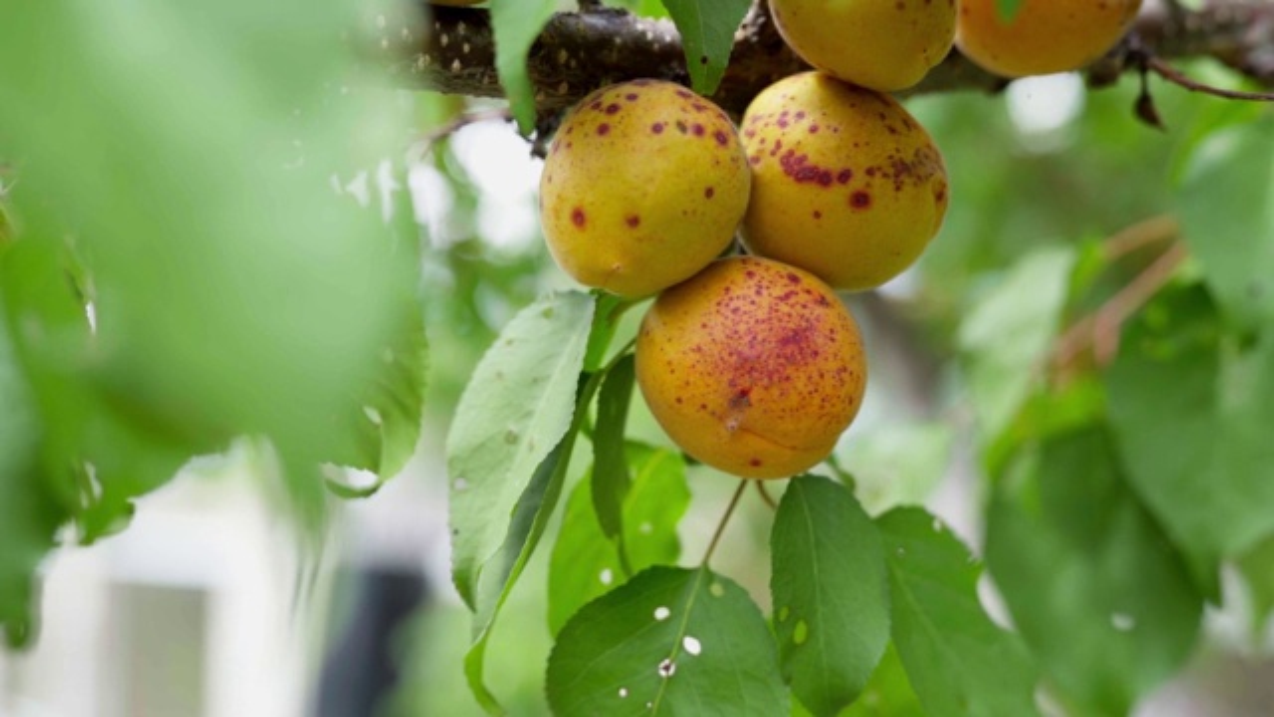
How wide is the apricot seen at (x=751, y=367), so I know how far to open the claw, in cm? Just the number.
4
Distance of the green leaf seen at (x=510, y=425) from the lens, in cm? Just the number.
42
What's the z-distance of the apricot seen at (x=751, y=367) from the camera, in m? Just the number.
0.41
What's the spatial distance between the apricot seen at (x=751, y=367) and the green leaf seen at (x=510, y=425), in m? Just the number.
0.05
